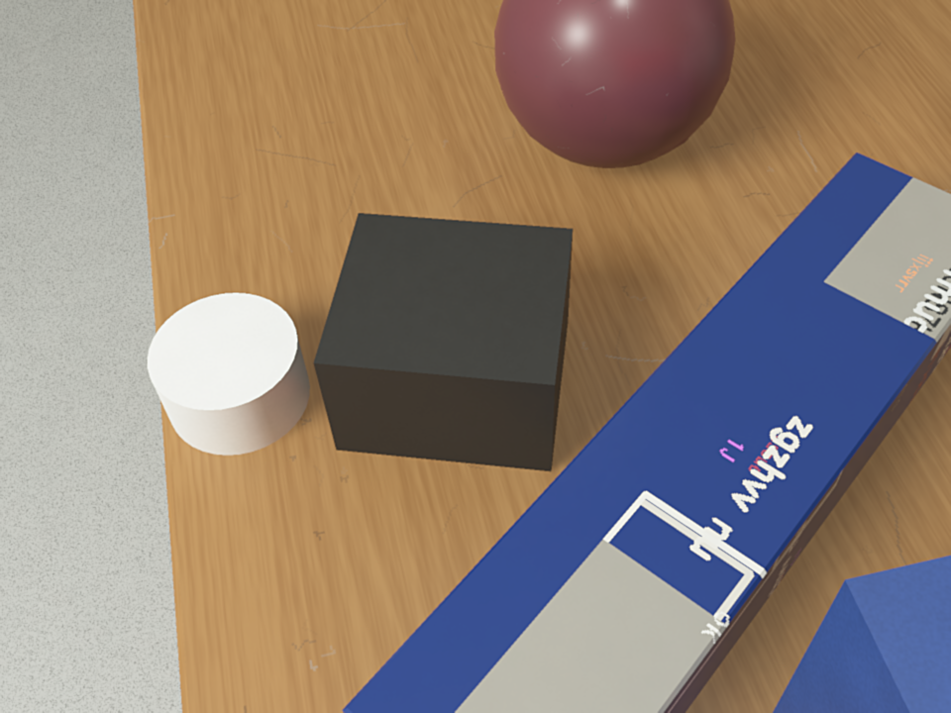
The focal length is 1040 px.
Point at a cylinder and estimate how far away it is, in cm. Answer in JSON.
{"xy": [230, 373], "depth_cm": 26.6}
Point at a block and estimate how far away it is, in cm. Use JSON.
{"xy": [448, 341], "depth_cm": 24.8}
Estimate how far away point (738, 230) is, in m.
0.320
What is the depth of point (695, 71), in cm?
29.2
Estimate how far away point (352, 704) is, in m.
0.198
